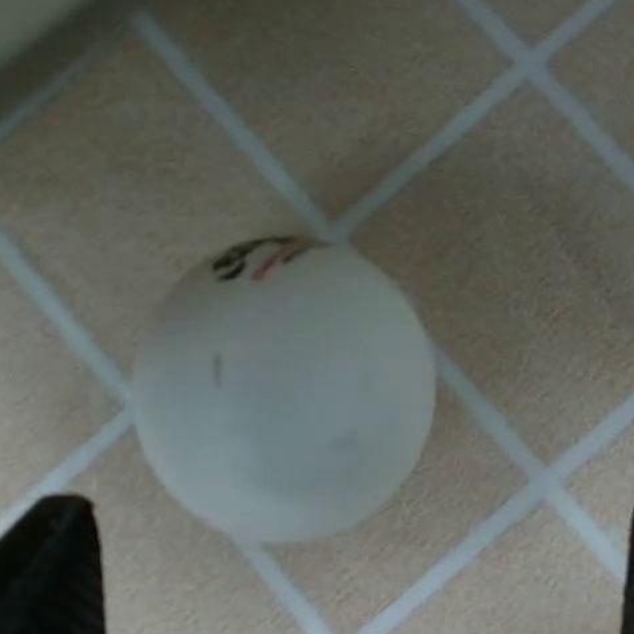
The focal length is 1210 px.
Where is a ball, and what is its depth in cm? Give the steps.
Position in the image: (284, 365)
Edge pixels: (283, 238), (283, 542)
Size in pixels = 542 − 238 = 304 px
True size ≈ 3.9 cm
Depth = focal length × true size / size in pixels = 1210 × 3.9 / 304 = 15.5 cm
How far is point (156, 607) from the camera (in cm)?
18.3
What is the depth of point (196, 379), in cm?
15.0
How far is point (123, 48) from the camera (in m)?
0.190
